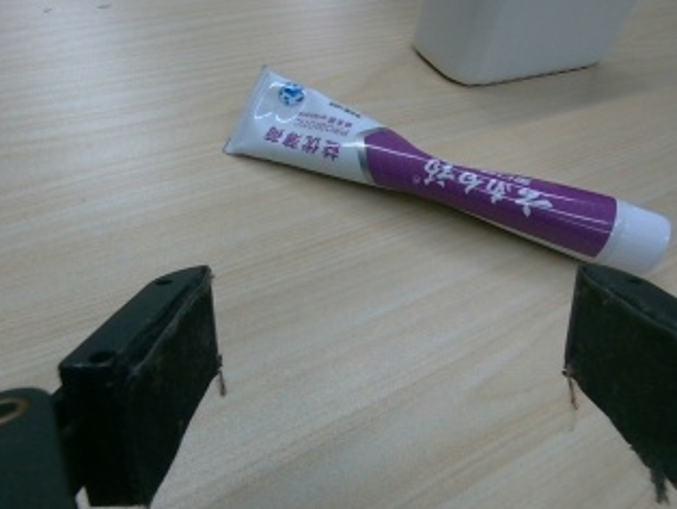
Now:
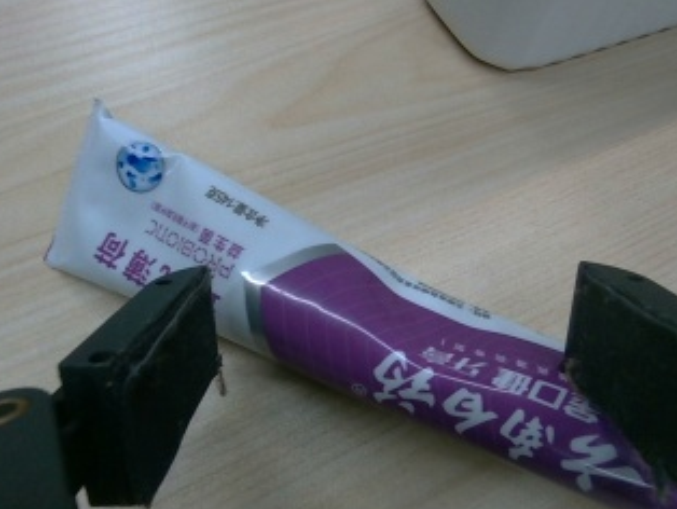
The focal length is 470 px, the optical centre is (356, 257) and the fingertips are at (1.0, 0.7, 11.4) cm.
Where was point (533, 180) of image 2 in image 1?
[488, 132]
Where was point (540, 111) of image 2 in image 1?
[488, 104]
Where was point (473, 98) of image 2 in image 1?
[450, 96]
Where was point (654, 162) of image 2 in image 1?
[555, 128]
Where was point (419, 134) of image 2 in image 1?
[423, 110]
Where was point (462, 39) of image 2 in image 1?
[440, 69]
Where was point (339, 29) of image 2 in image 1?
[369, 62]
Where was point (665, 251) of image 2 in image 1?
[562, 165]
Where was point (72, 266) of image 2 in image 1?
[246, 147]
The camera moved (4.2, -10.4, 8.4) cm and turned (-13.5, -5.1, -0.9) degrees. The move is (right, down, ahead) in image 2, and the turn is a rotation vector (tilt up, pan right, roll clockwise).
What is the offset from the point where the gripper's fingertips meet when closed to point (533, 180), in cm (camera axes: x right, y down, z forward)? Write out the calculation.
In image 1: (488, 132)
Lens distortion: small
With the camera's turn undone = (488, 132) rotated by (13.5, 5.1, 0.9) degrees = (554, -1)
Disparity in y = -1 − 180 = -181 px
Pixels from centre = -1 − 257 = -258 px
Depth = (focal length × move down − pixels from centre × move ahead) / disparity = (470 × (-10.4) − (-258) × 8.4) / (-181) = (-4888 − (-2167.2)) / (-181) = -2720.8 / (-181) = 15.0 cm
Right of the camera = (x − centre x) × depth / focal length = (533 − 356) × 15.0 / 470 = 5.6 cm
Down from the camera = (y − centre y) × depth / focal length = (180 − 257) × 15.0 / 470 = -2.5 cm
From the fingertips = (right, down, depth) − fingertips = (5.6, -2.5, 15.0) − (1.0, 0.7, 11.4) = (4.6, -3.2, 3.6) cm
Would closing now pinch that exact spot? no
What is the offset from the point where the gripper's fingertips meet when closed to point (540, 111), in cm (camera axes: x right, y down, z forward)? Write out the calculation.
In image 1: (488, 104)
Lens distortion: small
With the camera's turn undone = (488, 104) rotated by (13.5, 5.1, 0.9) degrees = (557, -36)
Disparity in y = -36 − 111 = -147 px
Pixels from centre = -36 − 257 = -293 px
Depth = (focal length × move down − pixels from centre × move ahead) / disparity = (470 × (-10.4) − (-293) × 8.4) / (-147) = (-4888 − (-2461.2)) / (-147) = -2426.8 / (-147) = 16.5 cm
Right of the camera = (x − centre x) × depth / focal length = (540 − 356) × 16.5 / 470 = 6.5 cm
Down from the camera = (y − centre y) × depth / focal length = (111 − 257) × 16.5 / 470 = -5.1 cm
From the fingertips = (right, down, depth) − fingertips = (6.5, -5.1, 16.5) − (1.0, 0.7, 11.4) = (5.5, -5.8, 5.1) cm
Would closing now pinch that exact spot? no
